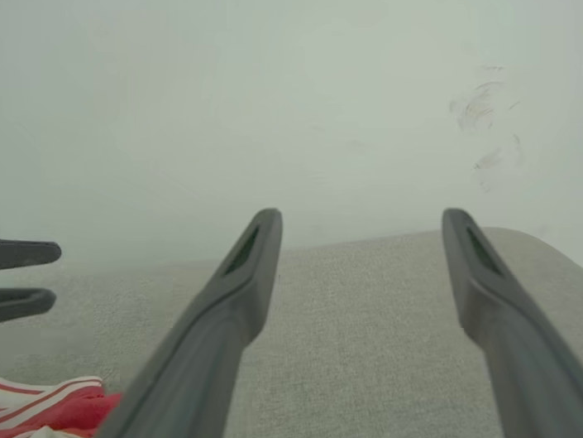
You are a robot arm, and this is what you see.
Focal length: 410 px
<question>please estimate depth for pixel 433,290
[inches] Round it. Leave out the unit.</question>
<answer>14</answer>
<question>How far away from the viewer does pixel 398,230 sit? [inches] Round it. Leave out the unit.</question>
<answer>25</answer>
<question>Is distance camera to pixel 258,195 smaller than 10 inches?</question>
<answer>no</answer>
